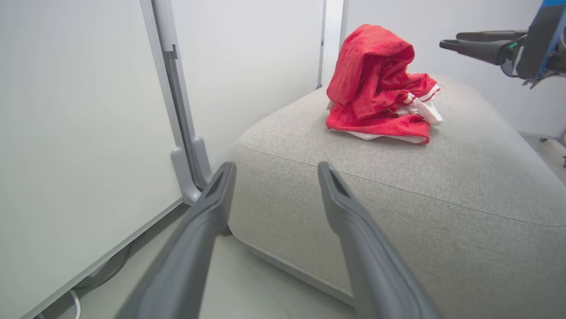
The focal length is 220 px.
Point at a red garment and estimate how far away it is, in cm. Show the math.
Position in the image: (372, 83)
Edge pixels: (375, 133), (391, 32)
Span in pixels = √((391 − 375)² + (133 − 32)²) = 102 px
Real span ≈ 15.1 cm
Distance from the camera = focal length × real span ÷ span in pixels = 220 × 15.1 ÷ 102 = 32.6 cm
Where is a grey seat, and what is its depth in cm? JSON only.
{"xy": [460, 195], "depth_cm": 25.9}
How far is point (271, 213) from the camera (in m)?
0.384
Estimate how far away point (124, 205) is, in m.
0.513
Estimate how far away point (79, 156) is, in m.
0.410
